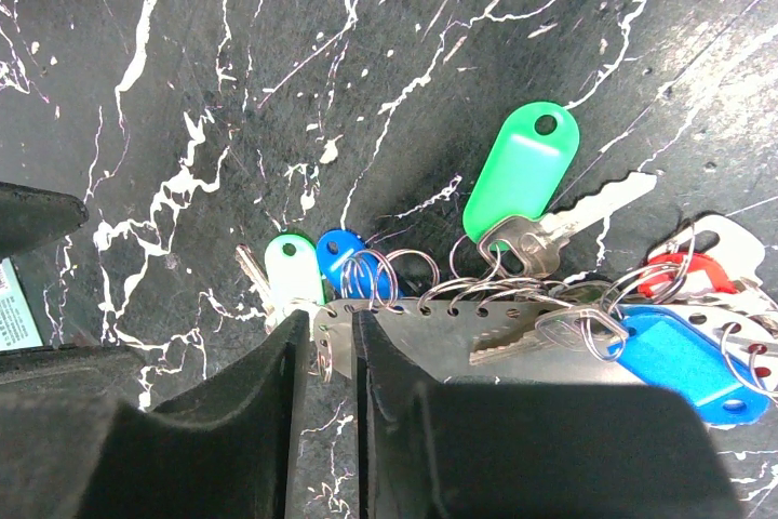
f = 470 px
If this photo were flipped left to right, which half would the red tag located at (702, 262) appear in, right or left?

Left

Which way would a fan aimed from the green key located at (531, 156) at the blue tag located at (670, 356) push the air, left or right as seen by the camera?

Right

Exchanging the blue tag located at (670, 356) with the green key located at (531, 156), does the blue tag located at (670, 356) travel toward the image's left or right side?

Left

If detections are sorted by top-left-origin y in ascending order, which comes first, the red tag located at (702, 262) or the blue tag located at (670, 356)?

The red tag

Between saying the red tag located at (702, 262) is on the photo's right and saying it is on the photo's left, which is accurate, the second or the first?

The first

